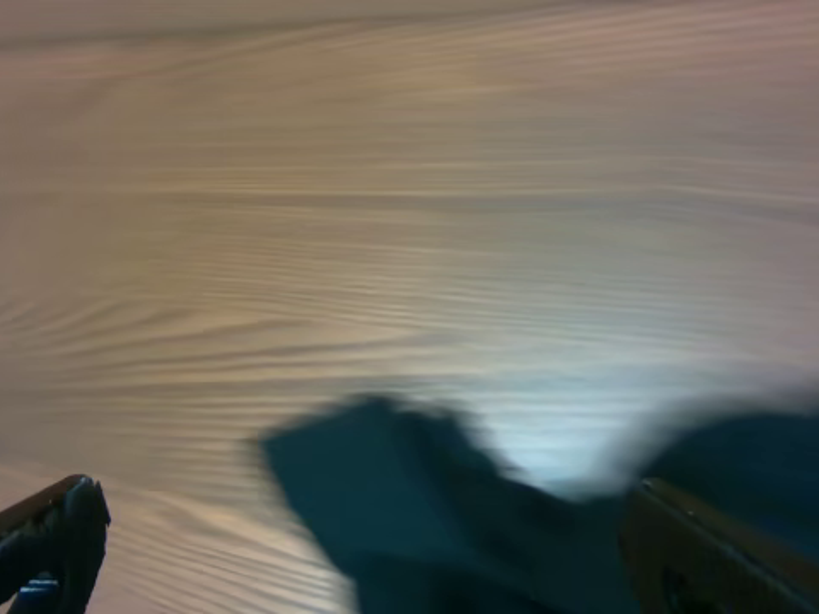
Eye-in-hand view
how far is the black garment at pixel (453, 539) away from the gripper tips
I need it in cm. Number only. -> 21.4
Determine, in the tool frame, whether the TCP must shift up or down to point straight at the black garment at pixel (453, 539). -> down
